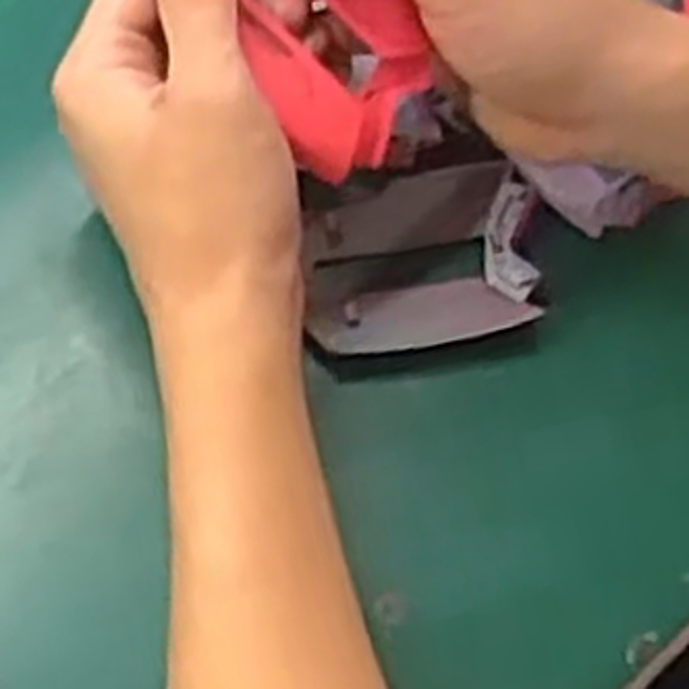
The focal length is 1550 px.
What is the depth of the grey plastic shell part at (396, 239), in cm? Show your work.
Opposite edges: (306, 272), (538, 272)
True size ≈ 7.3 cm
Size in the image = 538 - 306 = 232 px
Distance = focal length * true size / size in the image = 1550 * 7.3 / 232 = 48.8 cm
